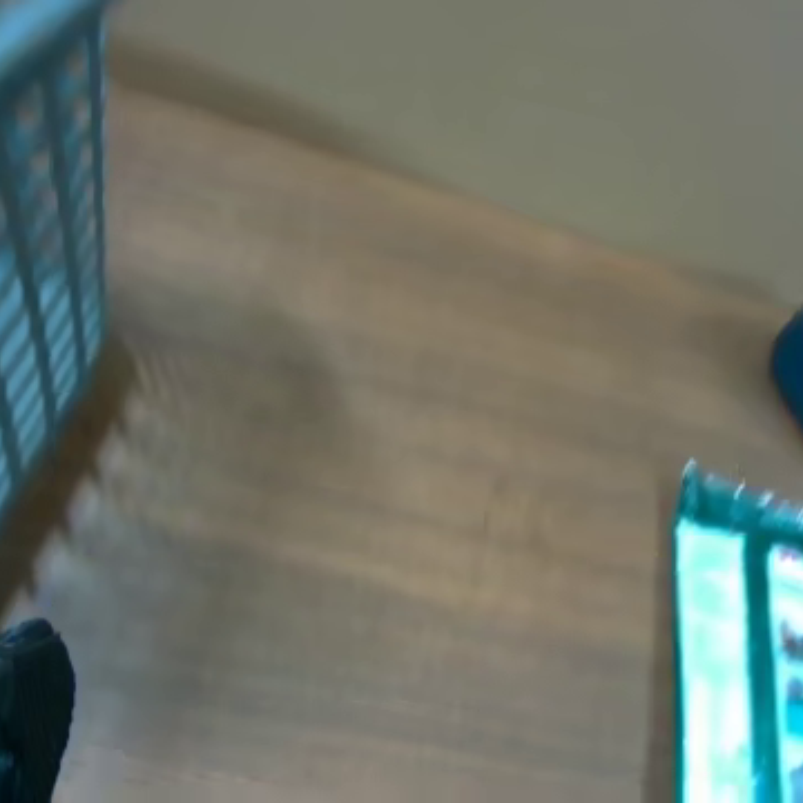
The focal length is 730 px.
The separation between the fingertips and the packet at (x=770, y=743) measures 43.6 centimeters.
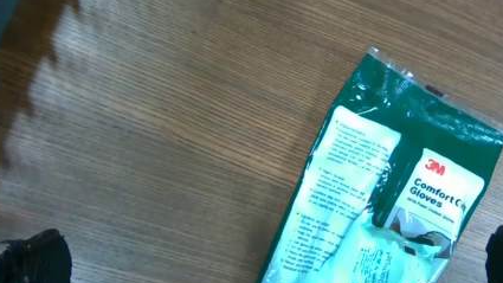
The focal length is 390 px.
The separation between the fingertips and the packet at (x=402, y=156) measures 19.5 centimeters.
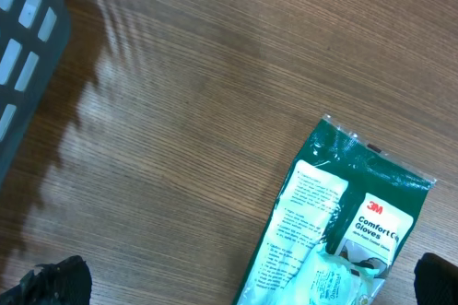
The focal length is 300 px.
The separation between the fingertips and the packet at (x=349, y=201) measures 19.5 centimeters.
